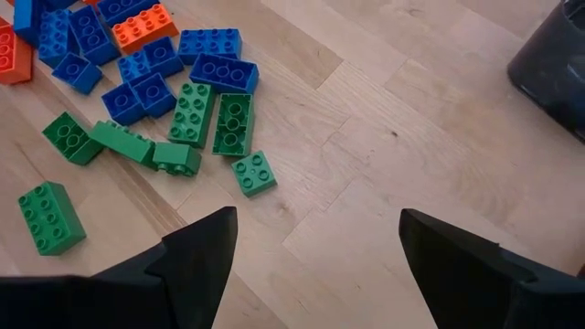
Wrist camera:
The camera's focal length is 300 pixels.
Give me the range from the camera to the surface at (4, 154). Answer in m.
0.315m.
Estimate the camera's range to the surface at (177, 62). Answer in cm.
31.8cm.
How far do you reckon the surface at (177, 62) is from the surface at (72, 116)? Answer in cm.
12.0cm.
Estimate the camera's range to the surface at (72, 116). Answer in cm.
29.9cm.
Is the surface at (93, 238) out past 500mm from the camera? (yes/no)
No.
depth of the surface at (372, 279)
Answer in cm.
25.7cm.
